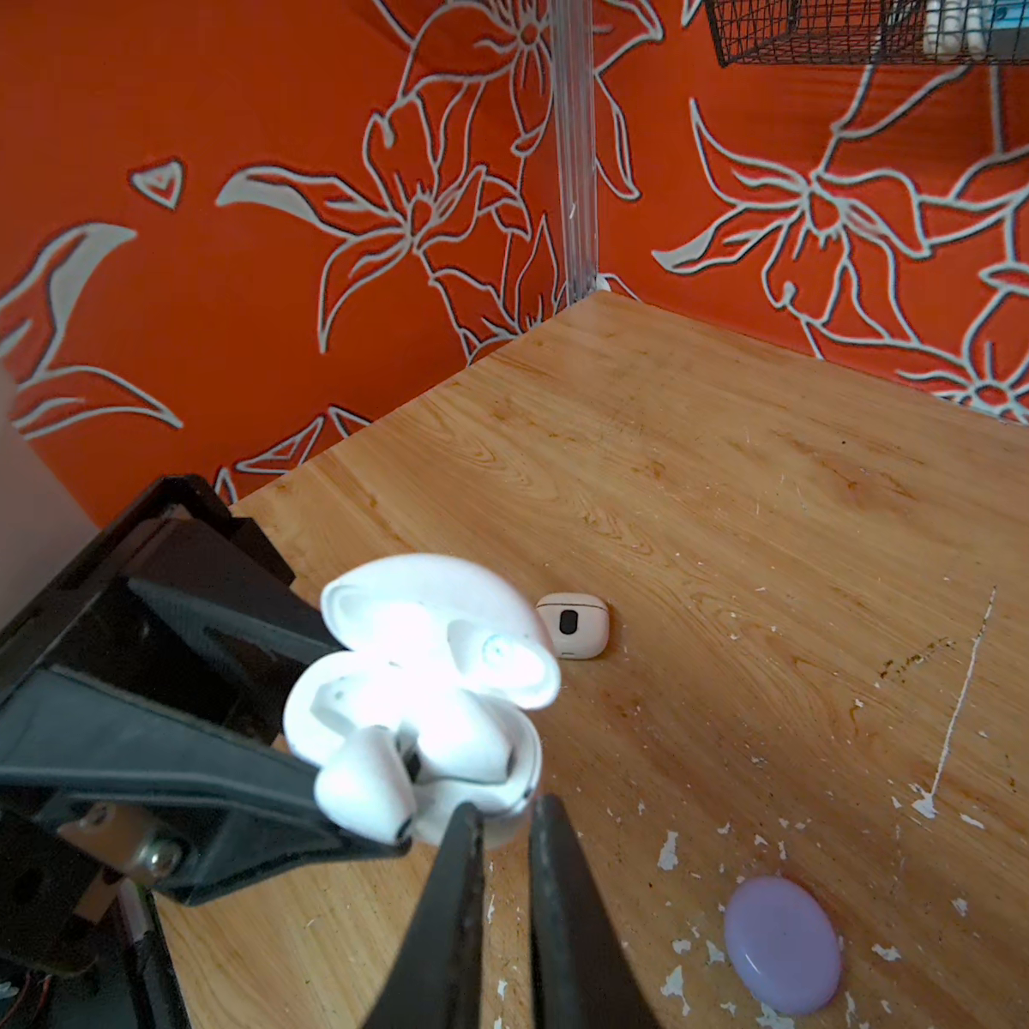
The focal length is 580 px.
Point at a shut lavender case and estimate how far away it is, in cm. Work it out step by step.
Pixel: (783, 953)
Opposite edges: (735, 971), (829, 919)
Size in pixels = sqrt((829 - 735)^2 + (971 - 919)^2) = 107 px
Actual size ≈ 4.9 cm
Distance = focal length * actual size / size in pixels = 580 * 4.9 / 107 = 26.6 cm
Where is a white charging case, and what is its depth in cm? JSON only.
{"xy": [425, 713], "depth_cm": 10.1}
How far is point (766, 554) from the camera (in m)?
0.45
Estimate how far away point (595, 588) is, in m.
0.45
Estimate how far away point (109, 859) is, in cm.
12.2
